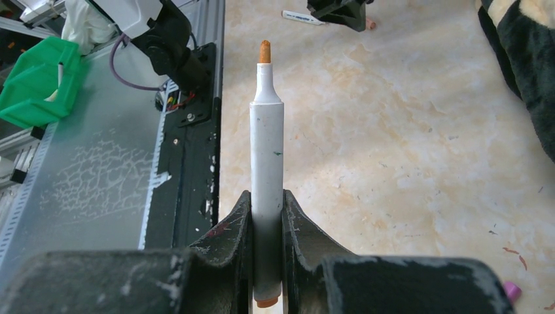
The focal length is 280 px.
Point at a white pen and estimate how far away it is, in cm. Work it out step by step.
Location: (266, 104)
Edges: (251, 174), (283, 174)
Apparent size = 283 − 251 = 32 px
Physical size ≈ 1.2 cm
Distance = focal length × physical size / apparent size = 280 × 1.2 / 32 = 10.5 cm
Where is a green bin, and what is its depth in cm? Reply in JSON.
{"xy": [31, 81], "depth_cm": 70.8}
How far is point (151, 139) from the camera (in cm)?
52.1
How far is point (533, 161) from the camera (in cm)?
27.8
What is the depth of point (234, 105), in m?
0.48
